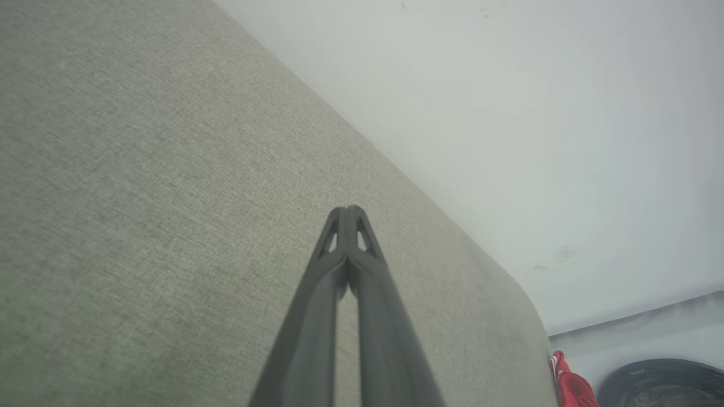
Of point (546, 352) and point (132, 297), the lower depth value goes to point (132, 297).
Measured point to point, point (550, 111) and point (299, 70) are 0.52 metres apart.
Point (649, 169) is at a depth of 0.63 metres.
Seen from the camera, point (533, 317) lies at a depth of 0.56 metres.
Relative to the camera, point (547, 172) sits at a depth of 0.66 metres.
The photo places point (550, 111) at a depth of 0.57 metres.
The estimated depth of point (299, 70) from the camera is 0.56 metres.
